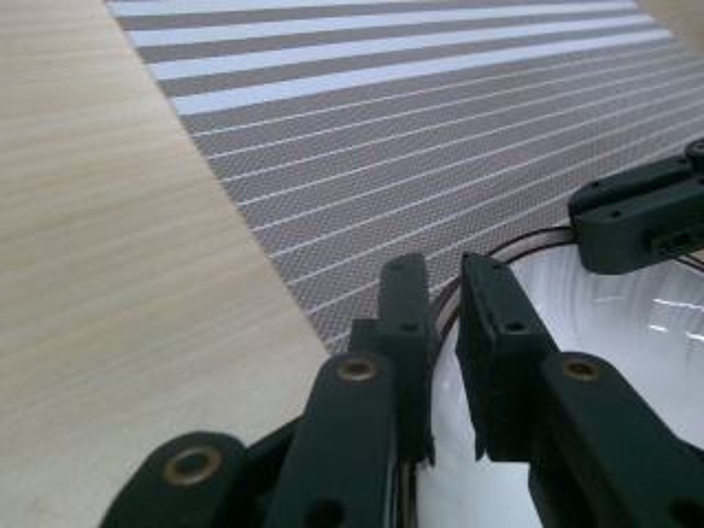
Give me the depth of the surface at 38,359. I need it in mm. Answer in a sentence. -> The camera is separated from the surface at 38,359 by 141 mm.
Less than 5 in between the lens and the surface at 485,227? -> Nope
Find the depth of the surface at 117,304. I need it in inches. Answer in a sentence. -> The surface at 117,304 lies at roughly 6.1 in from the camera.
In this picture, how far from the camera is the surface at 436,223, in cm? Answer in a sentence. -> Seen from the camera, the surface at 436,223 lies at a depth of 20.7 cm.
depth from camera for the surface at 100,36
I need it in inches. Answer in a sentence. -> The distance between the lens and the surface at 100,36 is 8.6 in.
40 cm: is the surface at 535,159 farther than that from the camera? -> Nope
